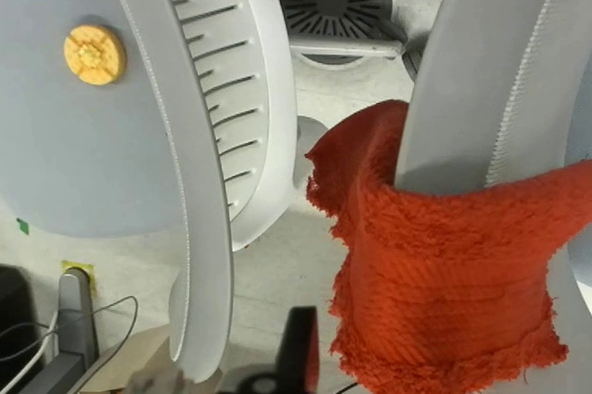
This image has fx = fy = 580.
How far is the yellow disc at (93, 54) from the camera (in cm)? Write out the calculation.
Real size ~ 7.5 cm
Edge pixels: (64, 54), (125, 54)
Size in pixels = 125 - 64 = 61 px
Distance from the camera = focal length * real size / size in pixels = 580 * 7.5 / 61 = 71.3 cm
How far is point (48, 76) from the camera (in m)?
0.775
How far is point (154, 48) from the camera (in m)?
0.322
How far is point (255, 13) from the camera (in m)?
0.655
